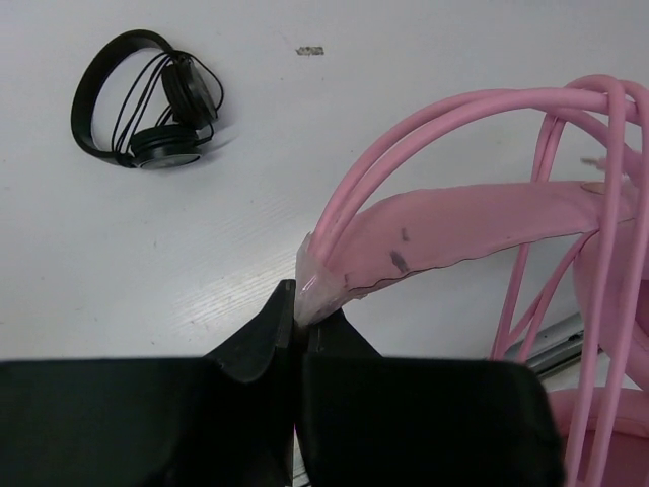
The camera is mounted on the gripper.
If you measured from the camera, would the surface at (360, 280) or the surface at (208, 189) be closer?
surface at (360, 280)
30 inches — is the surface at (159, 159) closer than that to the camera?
Yes.
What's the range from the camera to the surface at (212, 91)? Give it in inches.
17.7
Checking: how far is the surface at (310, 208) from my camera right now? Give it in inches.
17.1
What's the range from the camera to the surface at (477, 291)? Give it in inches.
16.4
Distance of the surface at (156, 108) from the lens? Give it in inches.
17.6
